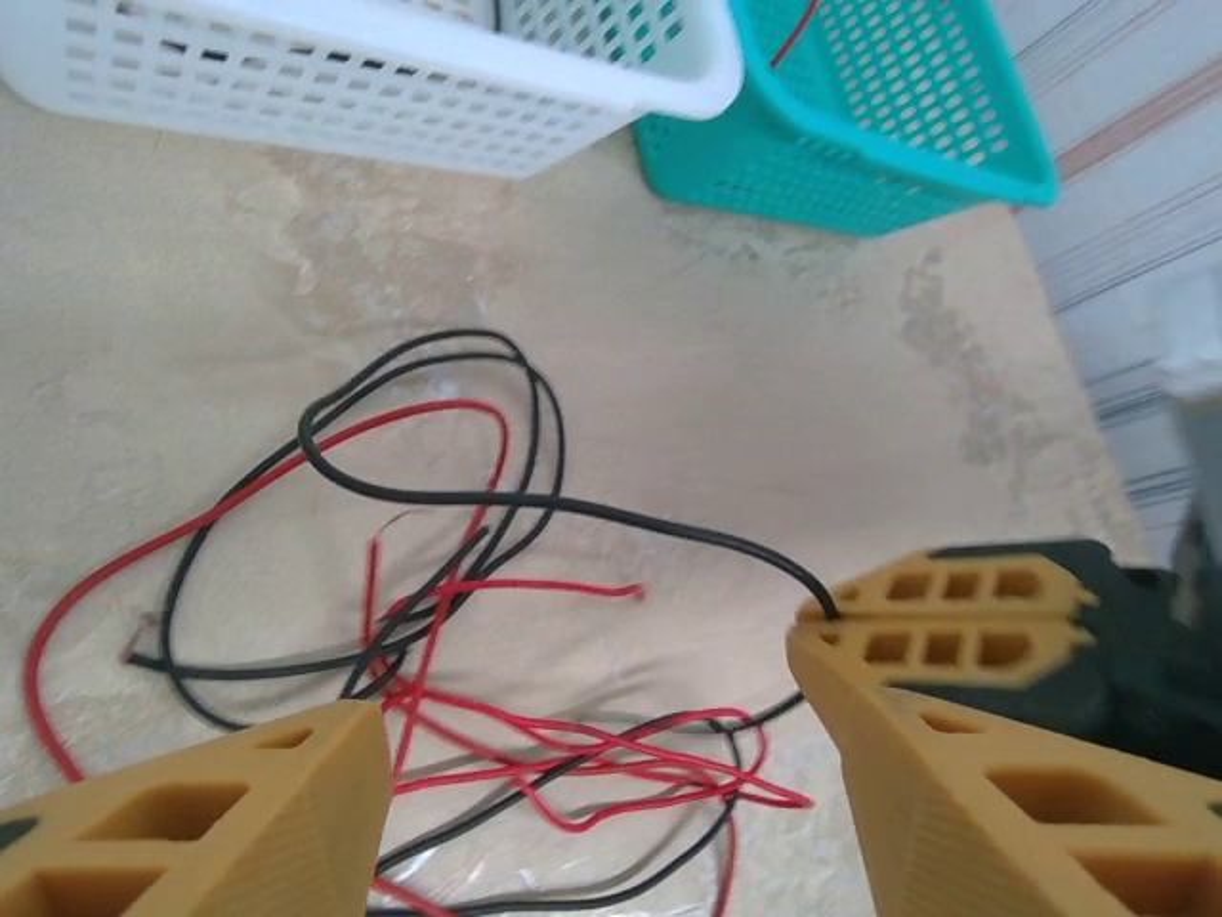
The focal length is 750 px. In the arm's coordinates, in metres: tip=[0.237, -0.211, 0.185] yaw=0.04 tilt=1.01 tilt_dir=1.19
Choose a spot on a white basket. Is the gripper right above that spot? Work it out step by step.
White basket: at (499, 86)
Going straight down, the gripper lands at: (299, 757)
Offset right in the image ≈ 0.002 m
Offset up in the image ≈ 0.184 m
Image right, in the arm's axes = (cos(yaw), sin(yaw)) = (cos(0.04), sin(0.04)) = (0.999, 0.040)
Image up, in the arm's axes = (-sin(yaw), cos(yaw)) = (-0.040, 0.999)
Move = offset right × image right + offset up × image up = 0.002 × (0.999, 0.040) + 0.184 × (-0.040, 0.999) = (-0.005, 0.184) m
Goal = tip + move = (0.237, -0.211) + (-0.005, 0.184) = (0.232, -0.027) m
Length of the move = √((-0.005)² + 0.184²) = 0.184 m
Lined up (within 0.02 m)? 0.184 ≥ 0.02, so no
